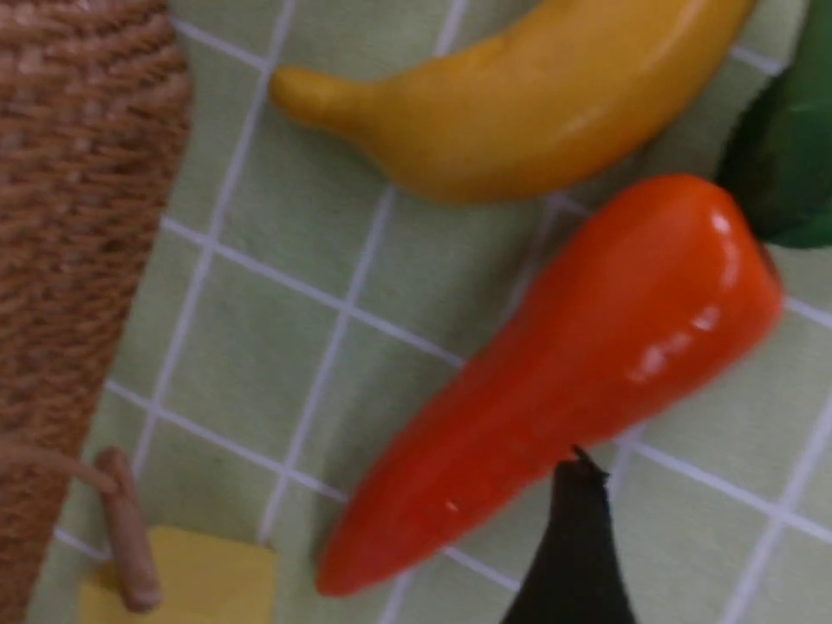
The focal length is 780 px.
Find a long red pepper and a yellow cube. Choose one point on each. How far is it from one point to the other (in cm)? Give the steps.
Long red pepper: at (581, 363), depth ~ 15.1 cm
Yellow cube: at (192, 581), depth ~ 19.1 cm
Difference across the image ~ 10.5 cm
Depth difference = 19.1 - 15.1 = 4.0 cm
Distance = sqrt(difference across the image**2 + depth difference**2) = sqrt(10.5**2 + 4.0**2) = 11.2 cm
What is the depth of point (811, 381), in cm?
18.2
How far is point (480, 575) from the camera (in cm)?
20.0
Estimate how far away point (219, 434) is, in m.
0.21
